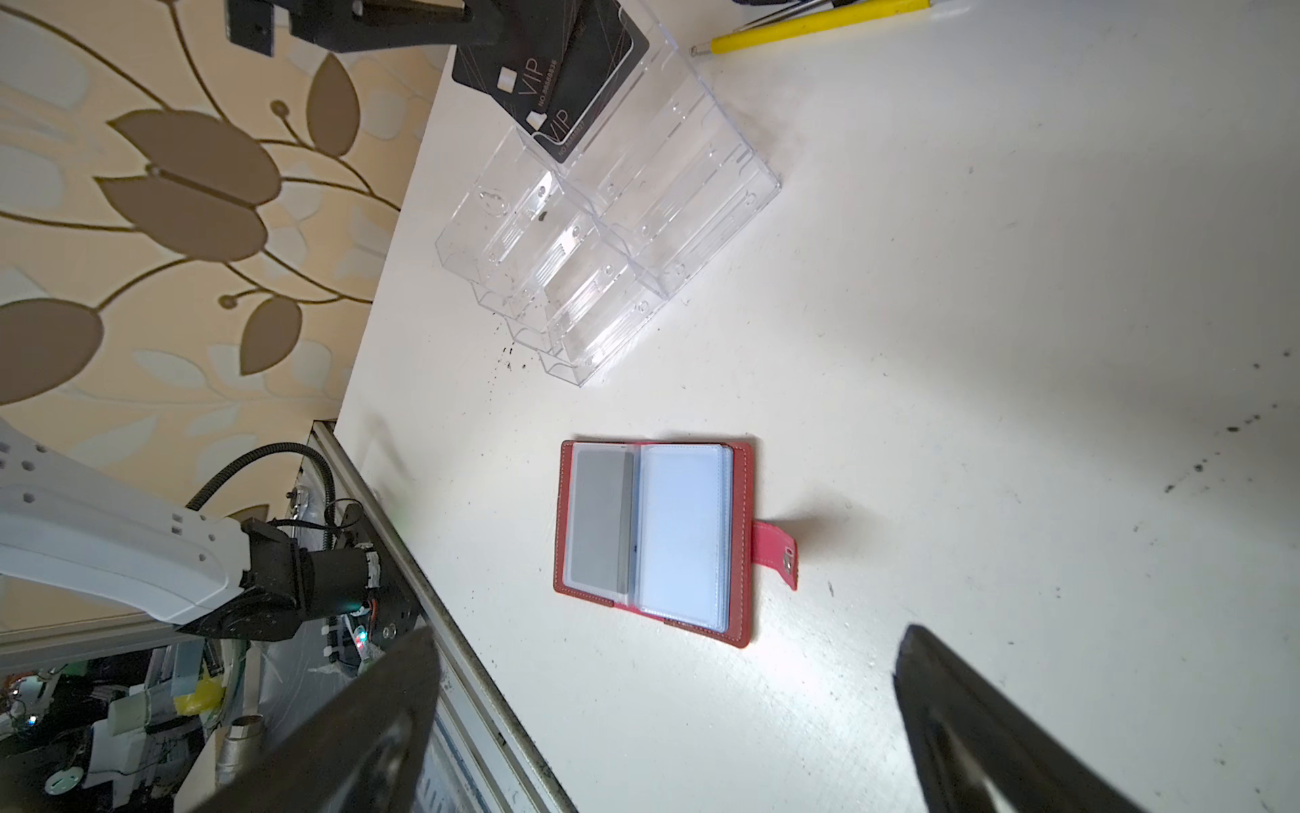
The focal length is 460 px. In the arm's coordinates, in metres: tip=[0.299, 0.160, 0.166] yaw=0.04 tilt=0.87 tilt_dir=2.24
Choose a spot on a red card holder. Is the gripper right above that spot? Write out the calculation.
Red card holder: pixel (765, 546)
Where the gripper would land: (846, 570)
Offset right in the image ~ -0.040 m
Offset up in the image ~ 0.009 m
Image right, in the arm's axes = (cos(yaw), sin(yaw)) = (cos(0.04), sin(0.04)) = (0.999, 0.040)
Image up, in the arm's axes = (-sin(yaw), cos(yaw)) = (-0.040, 0.999)
Move = offset right * image right + offset up * image up = -0.040 * (0.999, 0.040) + 0.009 * (-0.040, 0.999) = (-0.040, 0.007) m
New position = tip + move = (0.299, 0.160) + (-0.040, 0.007) = (0.259, 0.167) m
Length of the move = sqrt((-0.040)**2 + 0.007**2) = 0.041 m
Lined up (within 0.02 m)? 0.041 >= 0.02, so no
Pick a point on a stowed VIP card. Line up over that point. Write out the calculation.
Stowed VIP card: pixel (607, 40)
Where the gripper would land: (846, 570)
Offset right in the image ~ -0.081 m
Offset up in the image ~ 0.253 m
Image right, in the arm's axes = (cos(yaw), sin(yaw)) = (cos(0.04), sin(0.04)) = (0.999, 0.040)
Image up, in the arm's axes = (-sin(yaw), cos(yaw)) = (-0.040, 0.999)
Move = offset right * image right + offset up * image up = -0.081 * (0.999, 0.040) + 0.253 * (-0.040, 0.999) = (-0.091, 0.250) m
New position = tip + move = (0.299, 0.160) + (-0.091, 0.250) = (0.208, 0.410) m
Length of the move = sqrt((-0.091)**2 + 0.250**2) = 0.266 m
Lined up before the move (within 0.02 m)? 0.266 >= 0.02, so no
